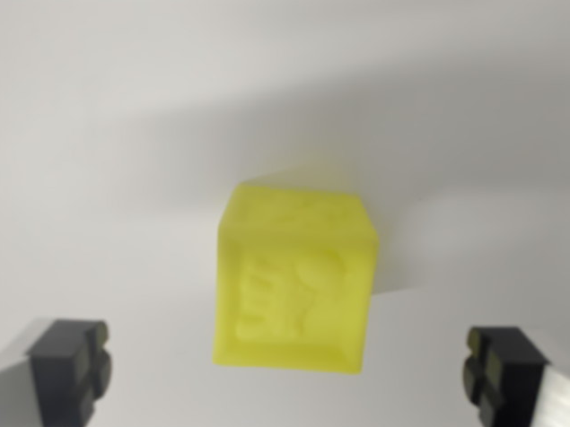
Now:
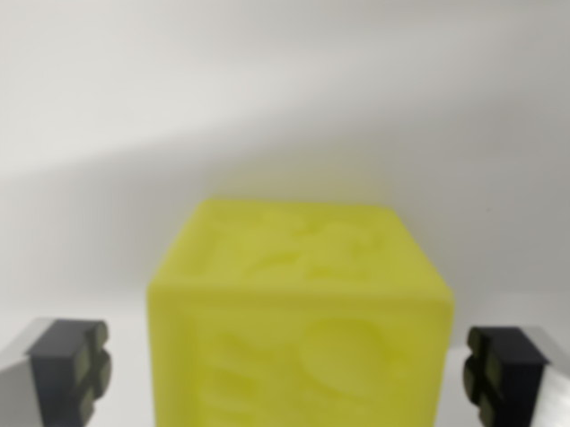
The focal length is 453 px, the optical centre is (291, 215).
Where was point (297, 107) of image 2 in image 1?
[299, 128]
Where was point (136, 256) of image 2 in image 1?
[190, 220]
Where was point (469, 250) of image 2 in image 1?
[408, 225]
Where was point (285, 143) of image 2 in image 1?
[291, 151]
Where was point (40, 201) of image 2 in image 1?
[130, 181]
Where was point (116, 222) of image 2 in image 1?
[178, 198]
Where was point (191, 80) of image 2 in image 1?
[233, 108]
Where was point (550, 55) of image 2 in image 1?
[460, 102]
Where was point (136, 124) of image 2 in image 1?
[196, 134]
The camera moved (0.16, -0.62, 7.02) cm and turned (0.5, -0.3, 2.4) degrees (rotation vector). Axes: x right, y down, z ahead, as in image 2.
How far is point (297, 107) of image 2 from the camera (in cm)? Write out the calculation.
In image 1: (299, 128)
Lens distortion: small
With the camera's turn undone = (299, 128) rotated by (-0.5, 0.3, -2.4) degrees = (298, 132)
Disparity in y = 132 - 107 = 25 px
Pixels from centre = 132 - 215 = -83 px
Depth = (focal length * move down - pixels from centre * move ahead) / disparity = (453 * (-0.62) - (-83) * 7.02) / 25 = (-280.86 - (-582.66)) / 25 = 301.8 / 25 = 12.1 cm
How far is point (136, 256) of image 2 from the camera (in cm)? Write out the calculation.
In image 1: (190, 220)
Lens distortion: small
With the camera's turn undone = (190, 220) rotated by (-0.5, 0.3, -2.4) degrees = (193, 228)
Disparity in x = 193 - 136 = 57 px
Pixels from centre = 193 - 291 = -98 px
Depth = (focal length * move right - pixels from centre * move ahead) / disparity = (453 * 0.16 - (-98) * 7.02) / 57 = (72.48 - (-687.96)) / 57 = 760.44 / 57 = 13.3 cm
